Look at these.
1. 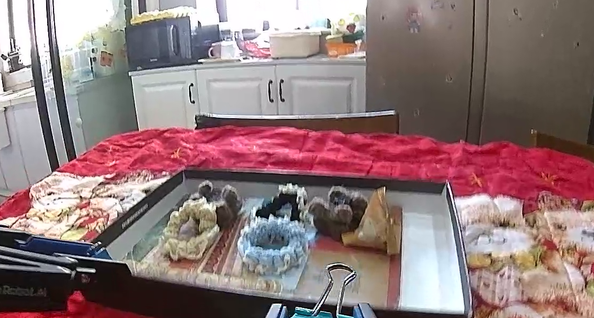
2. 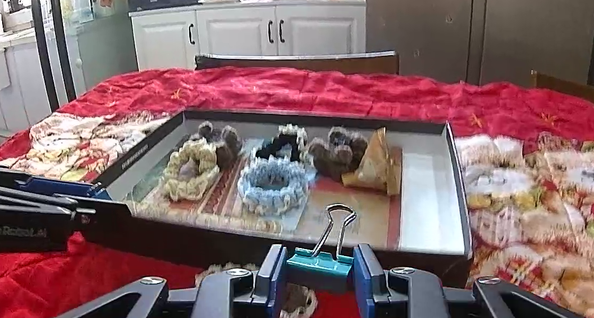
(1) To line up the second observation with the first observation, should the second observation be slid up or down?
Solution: down
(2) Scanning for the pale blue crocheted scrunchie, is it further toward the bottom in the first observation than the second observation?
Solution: yes
